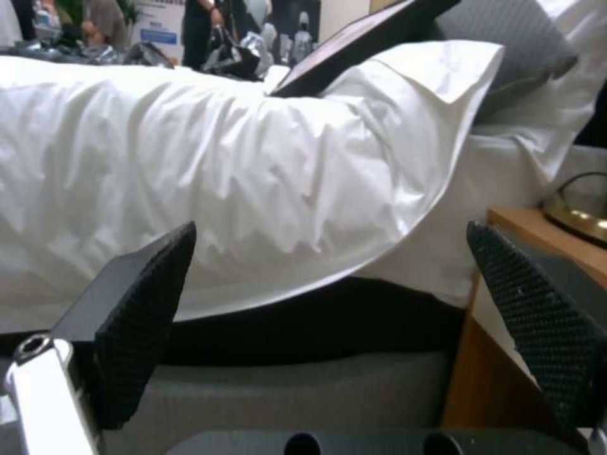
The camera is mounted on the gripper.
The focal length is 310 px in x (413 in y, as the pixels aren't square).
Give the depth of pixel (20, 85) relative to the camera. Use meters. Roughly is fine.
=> Approximately 0.42 meters.
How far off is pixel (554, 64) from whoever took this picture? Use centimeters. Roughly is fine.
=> Estimated at 49 centimeters.
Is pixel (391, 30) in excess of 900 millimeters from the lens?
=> no
